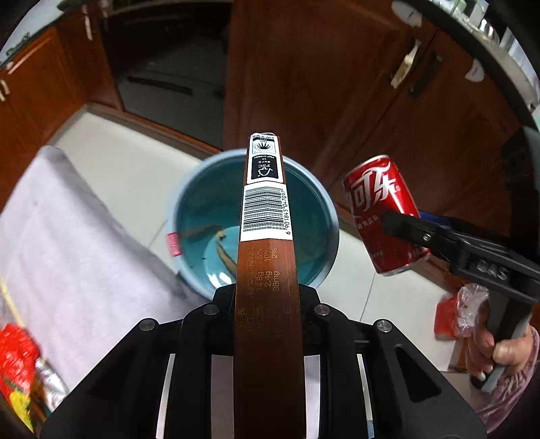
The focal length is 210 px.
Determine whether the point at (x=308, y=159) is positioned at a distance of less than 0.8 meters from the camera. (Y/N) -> Y.
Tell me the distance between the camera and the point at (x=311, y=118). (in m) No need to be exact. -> ~0.43 meters.
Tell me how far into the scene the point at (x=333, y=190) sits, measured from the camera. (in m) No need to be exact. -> ~0.60 meters.
